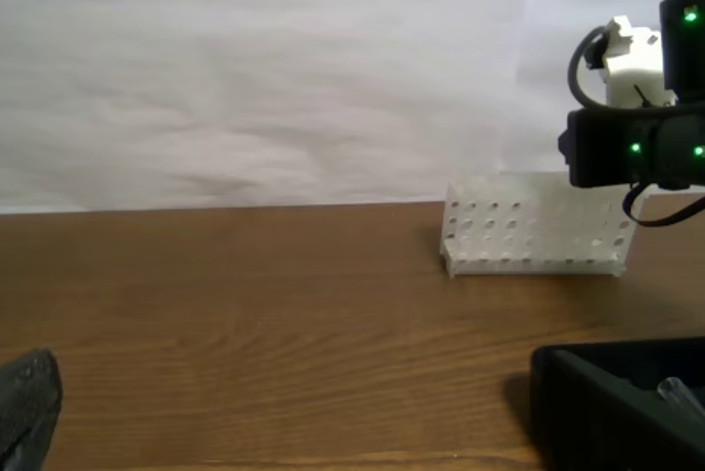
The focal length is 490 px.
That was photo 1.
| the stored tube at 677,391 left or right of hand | Right. |
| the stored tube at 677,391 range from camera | 34.9 cm. |
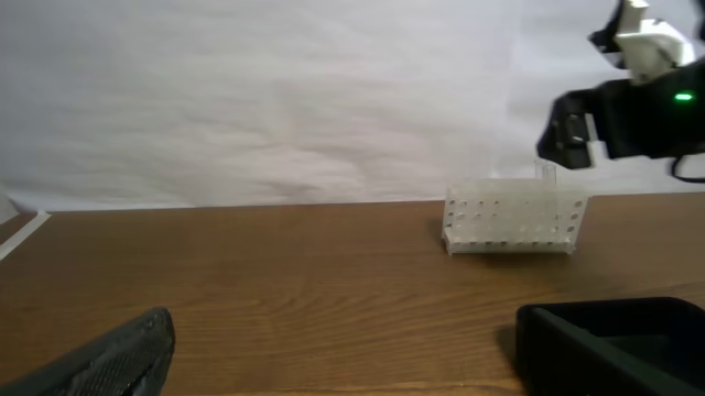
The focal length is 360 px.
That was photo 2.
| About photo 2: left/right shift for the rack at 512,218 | Right 20.5 cm. |
